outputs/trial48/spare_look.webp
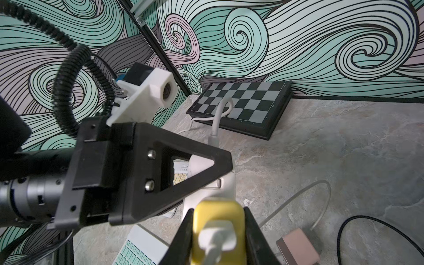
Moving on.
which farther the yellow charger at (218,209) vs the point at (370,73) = the point at (370,73)
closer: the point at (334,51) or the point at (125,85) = the point at (125,85)
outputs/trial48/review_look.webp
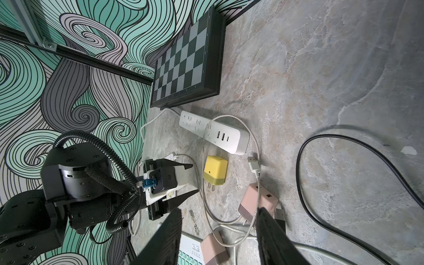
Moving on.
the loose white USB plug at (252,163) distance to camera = 23.0cm
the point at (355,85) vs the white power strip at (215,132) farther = the white power strip at (215,132)
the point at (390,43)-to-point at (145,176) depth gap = 11.1cm
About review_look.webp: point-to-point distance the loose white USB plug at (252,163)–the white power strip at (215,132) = 9.2cm
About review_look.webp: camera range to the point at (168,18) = 39.8cm
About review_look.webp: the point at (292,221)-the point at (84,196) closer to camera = the point at (292,221)
